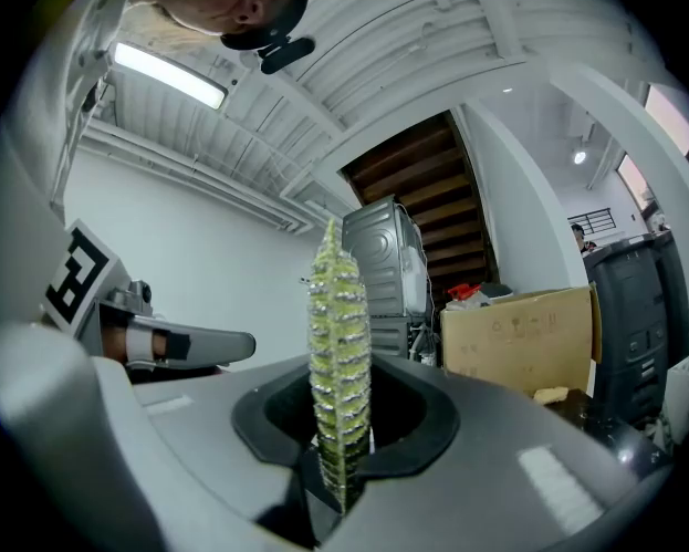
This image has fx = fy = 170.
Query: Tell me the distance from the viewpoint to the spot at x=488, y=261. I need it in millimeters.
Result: Around 1720 millimeters.
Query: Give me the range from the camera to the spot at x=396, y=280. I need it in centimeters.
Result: Estimated at 93.6 centimeters.
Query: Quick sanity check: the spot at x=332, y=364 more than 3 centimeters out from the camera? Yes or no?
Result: Yes.
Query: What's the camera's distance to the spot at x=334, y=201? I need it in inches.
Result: Close to 89.0 inches.
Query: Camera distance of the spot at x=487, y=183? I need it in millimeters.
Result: About 1187 millimeters.
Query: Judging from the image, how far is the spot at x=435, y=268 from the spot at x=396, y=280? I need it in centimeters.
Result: My estimate is 158.4 centimeters.
